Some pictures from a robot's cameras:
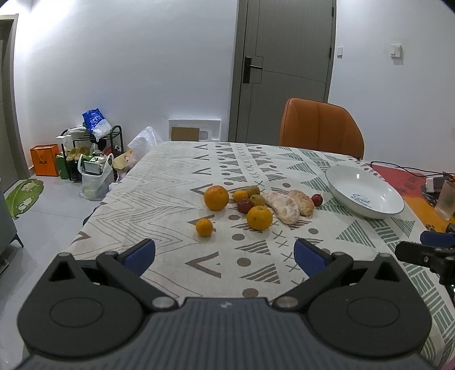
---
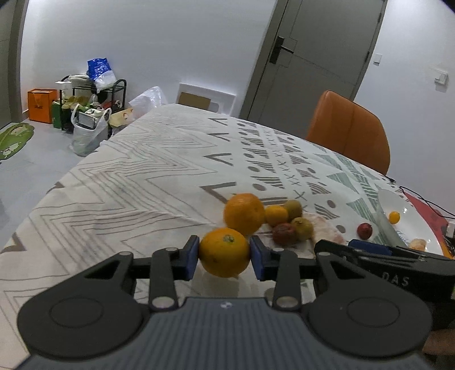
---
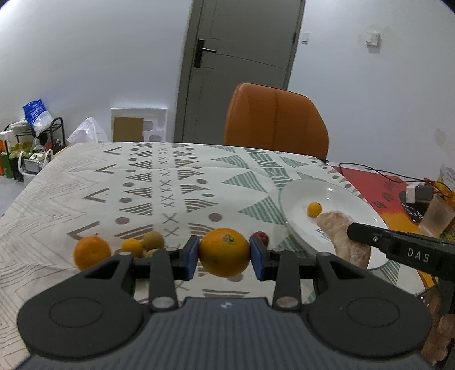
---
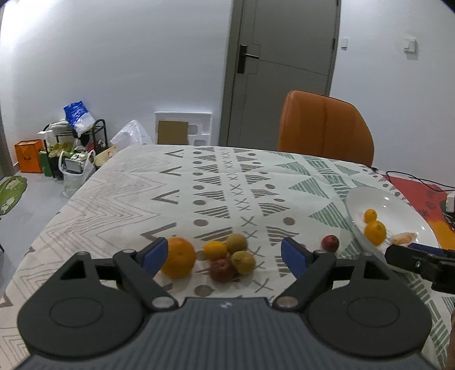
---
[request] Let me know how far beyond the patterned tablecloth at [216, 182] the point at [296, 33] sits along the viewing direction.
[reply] by 0.89 metres
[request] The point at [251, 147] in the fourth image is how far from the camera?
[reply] 1.77 metres.
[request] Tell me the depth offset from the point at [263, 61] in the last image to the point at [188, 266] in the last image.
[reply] Depth difference is -1.20 metres.
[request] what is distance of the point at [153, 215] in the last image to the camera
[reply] That's 0.28 metres.
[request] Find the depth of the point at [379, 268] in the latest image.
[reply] Estimated at 0.07 metres.
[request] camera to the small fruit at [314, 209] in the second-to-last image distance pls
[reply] Maybe 0.32 metres.
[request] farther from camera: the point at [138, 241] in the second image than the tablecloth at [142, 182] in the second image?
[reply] No.
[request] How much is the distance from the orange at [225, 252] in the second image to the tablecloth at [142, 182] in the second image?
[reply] ~0.14 metres
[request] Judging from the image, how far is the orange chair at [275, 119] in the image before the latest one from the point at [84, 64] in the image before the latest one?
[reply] approx 1.50 metres
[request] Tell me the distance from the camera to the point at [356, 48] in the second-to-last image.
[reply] It's roughly 0.84 metres from the lens.
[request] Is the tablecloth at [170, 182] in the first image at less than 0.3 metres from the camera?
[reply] No.
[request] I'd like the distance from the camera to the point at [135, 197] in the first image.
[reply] The camera is 0.37 metres from the point at [135, 197] in the first image.
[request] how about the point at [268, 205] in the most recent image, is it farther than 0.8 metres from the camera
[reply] No.
